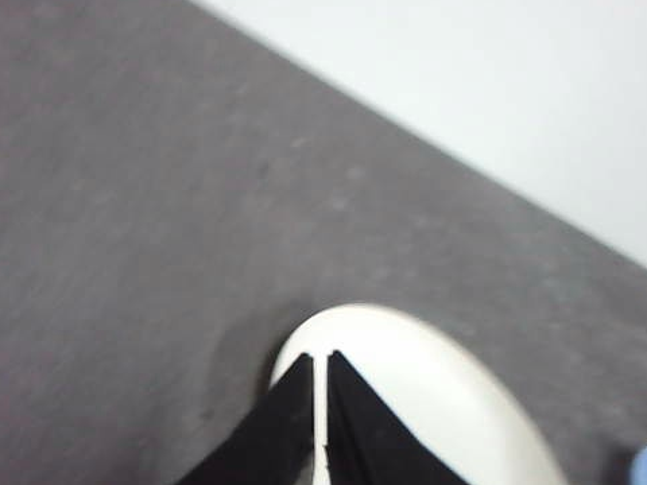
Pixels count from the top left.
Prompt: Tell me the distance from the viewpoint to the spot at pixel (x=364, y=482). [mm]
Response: 79 mm

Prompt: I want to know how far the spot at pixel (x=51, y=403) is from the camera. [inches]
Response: 10.4 in

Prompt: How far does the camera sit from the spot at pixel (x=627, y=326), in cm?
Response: 69.8 cm

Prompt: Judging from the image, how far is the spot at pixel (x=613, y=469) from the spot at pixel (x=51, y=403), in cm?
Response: 41.0 cm

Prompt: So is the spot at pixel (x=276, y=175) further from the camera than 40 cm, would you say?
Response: yes

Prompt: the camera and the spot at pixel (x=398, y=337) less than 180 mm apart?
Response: no

